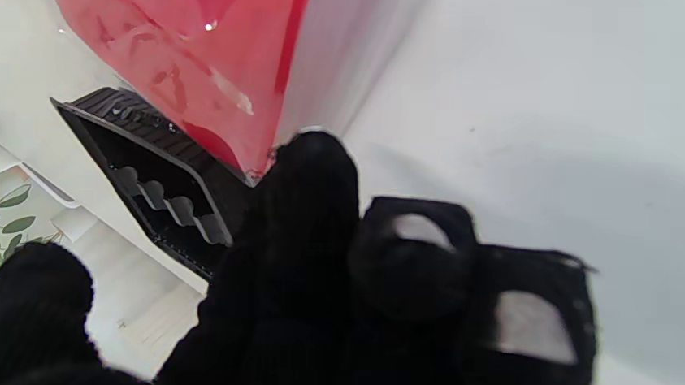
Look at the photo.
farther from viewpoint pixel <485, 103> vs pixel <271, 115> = pixel <271, 115>
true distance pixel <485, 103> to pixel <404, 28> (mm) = 32
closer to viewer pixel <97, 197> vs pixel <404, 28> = pixel <404, 28>
